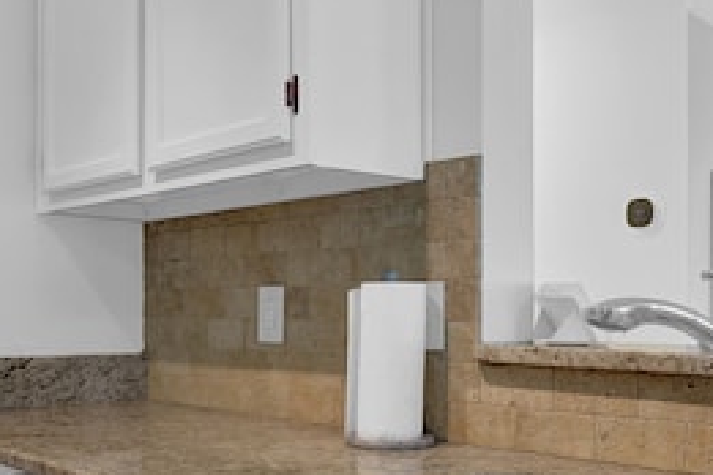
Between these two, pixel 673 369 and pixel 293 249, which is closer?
pixel 673 369

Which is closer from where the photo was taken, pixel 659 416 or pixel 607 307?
pixel 607 307

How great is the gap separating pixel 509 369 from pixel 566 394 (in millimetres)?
117

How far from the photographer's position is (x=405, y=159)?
1.73 meters

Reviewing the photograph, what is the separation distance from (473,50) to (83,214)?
1.12 metres

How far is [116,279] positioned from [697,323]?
5.38ft

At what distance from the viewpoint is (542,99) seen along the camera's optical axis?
10.8 feet

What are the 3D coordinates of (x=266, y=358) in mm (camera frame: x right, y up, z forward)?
(-214, -288, 2125)

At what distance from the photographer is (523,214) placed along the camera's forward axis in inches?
69.7

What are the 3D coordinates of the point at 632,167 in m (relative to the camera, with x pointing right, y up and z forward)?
(0.92, 0.23, 3.13)

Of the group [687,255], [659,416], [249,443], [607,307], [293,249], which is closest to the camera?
[607,307]

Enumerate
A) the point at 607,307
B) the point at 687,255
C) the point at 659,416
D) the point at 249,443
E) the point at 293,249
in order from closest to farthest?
the point at 607,307 < the point at 659,416 < the point at 249,443 < the point at 293,249 < the point at 687,255

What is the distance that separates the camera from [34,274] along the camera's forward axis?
2.24m

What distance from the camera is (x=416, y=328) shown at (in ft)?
5.41

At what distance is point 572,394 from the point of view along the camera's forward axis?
5.06ft

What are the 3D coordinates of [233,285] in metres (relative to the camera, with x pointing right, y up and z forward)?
(-0.30, -0.12, 2.22)

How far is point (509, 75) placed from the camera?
5.75 ft

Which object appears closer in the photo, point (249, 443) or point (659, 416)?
point (659, 416)

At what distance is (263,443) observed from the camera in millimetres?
1697

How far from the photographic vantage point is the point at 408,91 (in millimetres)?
1732

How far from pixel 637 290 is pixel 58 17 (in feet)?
6.77

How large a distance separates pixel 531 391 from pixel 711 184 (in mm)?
1934

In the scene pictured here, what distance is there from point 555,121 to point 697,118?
1.55 ft
